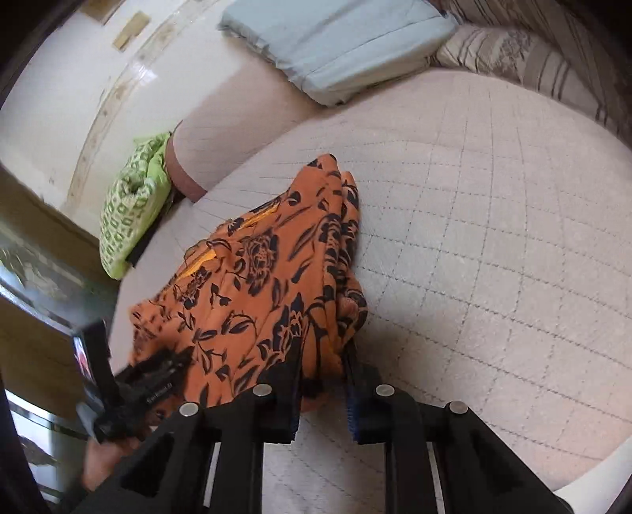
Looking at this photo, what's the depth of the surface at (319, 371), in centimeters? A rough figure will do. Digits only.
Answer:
13
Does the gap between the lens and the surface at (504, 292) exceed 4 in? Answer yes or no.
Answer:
yes
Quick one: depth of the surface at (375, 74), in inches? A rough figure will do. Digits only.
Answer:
12
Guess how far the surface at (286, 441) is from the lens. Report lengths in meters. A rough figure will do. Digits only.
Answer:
0.07
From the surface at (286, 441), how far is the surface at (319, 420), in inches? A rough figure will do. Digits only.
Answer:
4
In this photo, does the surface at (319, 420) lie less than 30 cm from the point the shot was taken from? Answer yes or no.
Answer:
yes
